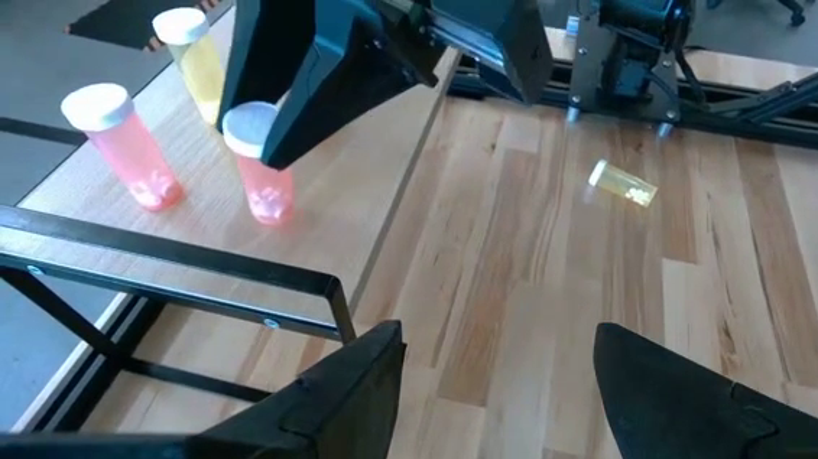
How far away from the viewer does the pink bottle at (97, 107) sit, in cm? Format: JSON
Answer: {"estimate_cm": 20.7}
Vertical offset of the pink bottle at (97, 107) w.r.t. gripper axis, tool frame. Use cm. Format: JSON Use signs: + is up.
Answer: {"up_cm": 5.0}
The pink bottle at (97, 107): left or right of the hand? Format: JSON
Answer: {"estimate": "left"}
